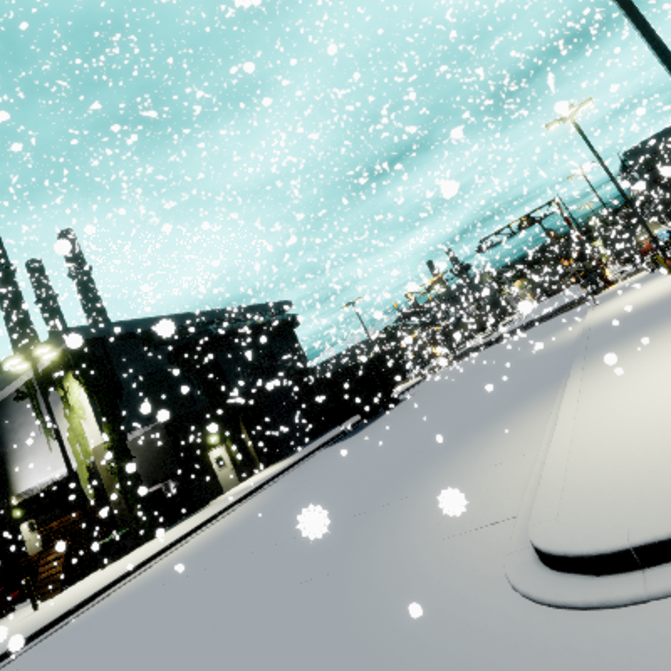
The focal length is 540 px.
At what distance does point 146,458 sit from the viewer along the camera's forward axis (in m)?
30.3

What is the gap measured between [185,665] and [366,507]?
17.3 ft

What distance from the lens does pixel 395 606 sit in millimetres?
6959

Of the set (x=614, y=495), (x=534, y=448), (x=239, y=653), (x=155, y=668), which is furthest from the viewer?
(x=534, y=448)

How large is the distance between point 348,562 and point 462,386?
66.6 ft

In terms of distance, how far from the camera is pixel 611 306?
2944 centimetres

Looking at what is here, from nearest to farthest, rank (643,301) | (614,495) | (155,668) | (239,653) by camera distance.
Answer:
(614,495) < (239,653) < (155,668) < (643,301)

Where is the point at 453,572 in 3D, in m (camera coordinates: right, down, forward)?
(1.39, 2.82, 7.11)

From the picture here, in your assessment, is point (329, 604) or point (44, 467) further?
point (44, 467)

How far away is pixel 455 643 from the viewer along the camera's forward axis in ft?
18.2

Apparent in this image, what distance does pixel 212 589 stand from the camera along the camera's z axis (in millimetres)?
12079

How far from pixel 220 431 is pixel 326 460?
31.9 ft

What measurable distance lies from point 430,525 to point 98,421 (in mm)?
20648

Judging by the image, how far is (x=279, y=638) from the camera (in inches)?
303

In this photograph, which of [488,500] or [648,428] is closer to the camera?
[648,428]

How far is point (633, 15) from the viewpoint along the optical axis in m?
9.09

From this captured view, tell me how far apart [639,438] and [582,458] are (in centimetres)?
76

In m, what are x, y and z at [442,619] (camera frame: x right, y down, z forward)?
(1.06, 2.89, 6.11)

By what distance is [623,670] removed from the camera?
4.20 metres

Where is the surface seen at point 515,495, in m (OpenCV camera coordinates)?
(2.66, 2.34, 8.76)

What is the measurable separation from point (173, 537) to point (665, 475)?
1993 cm

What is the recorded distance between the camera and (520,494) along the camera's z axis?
344 inches

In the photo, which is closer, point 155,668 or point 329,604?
point 329,604
